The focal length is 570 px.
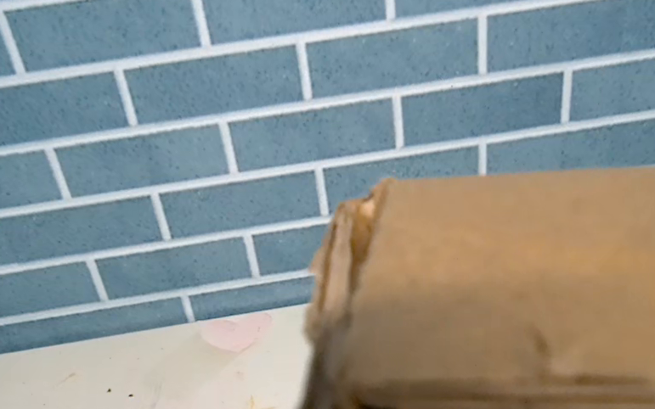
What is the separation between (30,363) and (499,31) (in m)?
0.397

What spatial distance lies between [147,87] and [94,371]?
184 millimetres

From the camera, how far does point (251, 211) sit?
1.482 ft

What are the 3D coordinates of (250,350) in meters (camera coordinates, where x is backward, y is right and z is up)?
(-0.381, -0.052, -0.095)

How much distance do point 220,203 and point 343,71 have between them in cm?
13.0

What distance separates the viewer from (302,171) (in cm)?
44.5

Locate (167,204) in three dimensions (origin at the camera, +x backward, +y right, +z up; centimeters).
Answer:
(-44.4, -11.9, -0.4)

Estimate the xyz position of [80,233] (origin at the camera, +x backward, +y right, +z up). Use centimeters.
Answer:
(-44.1, -18.3, -2.4)

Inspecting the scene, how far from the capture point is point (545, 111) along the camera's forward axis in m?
0.439

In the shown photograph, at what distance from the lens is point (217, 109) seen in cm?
42.5

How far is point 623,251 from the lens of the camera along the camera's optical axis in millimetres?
69

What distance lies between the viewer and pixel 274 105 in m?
0.427

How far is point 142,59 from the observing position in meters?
0.411

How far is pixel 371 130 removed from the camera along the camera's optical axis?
437 mm

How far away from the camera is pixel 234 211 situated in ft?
1.478
